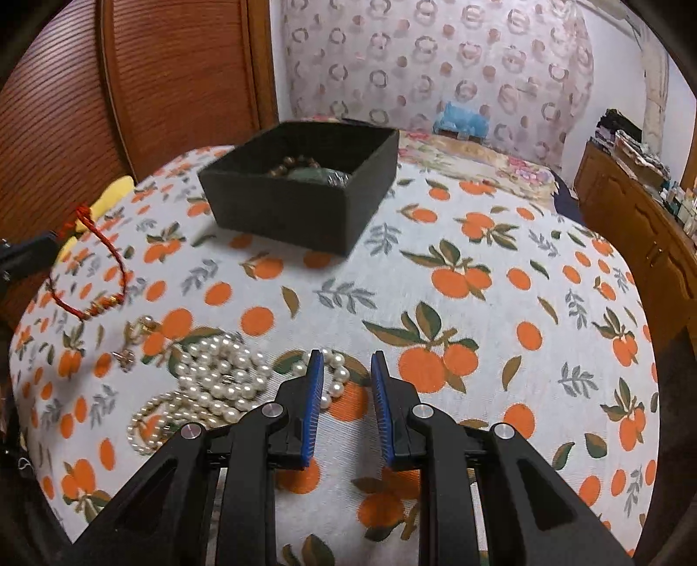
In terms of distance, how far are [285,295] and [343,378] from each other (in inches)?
2.62

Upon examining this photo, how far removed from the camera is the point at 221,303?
162mm

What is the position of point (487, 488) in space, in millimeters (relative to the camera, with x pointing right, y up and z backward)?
(39, -54, -52)

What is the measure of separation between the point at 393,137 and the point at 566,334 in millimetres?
202

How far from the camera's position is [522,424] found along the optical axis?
0.353ft

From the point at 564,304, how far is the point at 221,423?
0.234 meters

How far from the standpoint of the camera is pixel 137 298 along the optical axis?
0.168 metres

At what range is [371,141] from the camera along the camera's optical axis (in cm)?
22.4

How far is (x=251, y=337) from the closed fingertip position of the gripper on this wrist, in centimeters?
6.0

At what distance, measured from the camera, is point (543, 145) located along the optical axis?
1311 mm

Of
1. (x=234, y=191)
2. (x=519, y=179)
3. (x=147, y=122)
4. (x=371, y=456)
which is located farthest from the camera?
(x=519, y=179)

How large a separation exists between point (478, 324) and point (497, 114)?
2018 millimetres

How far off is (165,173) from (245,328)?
14.19 inches

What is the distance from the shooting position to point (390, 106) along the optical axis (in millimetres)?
1637

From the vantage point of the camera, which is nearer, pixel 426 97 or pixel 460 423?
pixel 460 423

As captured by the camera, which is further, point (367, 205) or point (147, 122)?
point (147, 122)

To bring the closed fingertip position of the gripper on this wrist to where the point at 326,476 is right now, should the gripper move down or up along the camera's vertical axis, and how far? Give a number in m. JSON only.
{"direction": "down", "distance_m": 0.046}

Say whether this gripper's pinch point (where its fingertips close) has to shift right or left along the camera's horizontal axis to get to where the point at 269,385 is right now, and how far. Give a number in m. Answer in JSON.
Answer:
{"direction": "left", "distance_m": 0.041}

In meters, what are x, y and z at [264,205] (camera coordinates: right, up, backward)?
(-0.058, 0.061, -0.173)

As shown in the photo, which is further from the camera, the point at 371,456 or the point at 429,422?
the point at 371,456

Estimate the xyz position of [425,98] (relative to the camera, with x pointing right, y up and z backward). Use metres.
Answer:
(0.563, 1.413, -1.503)

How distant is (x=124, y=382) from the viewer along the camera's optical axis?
4.84 inches

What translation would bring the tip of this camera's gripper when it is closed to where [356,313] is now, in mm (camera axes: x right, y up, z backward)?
(4, 25, -27)

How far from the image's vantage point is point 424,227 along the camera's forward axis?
205 millimetres

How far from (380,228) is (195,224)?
0.174 metres

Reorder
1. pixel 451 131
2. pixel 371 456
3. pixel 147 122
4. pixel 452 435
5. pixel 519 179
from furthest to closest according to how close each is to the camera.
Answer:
pixel 451 131, pixel 519 179, pixel 147 122, pixel 371 456, pixel 452 435

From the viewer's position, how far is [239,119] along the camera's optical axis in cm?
100.4
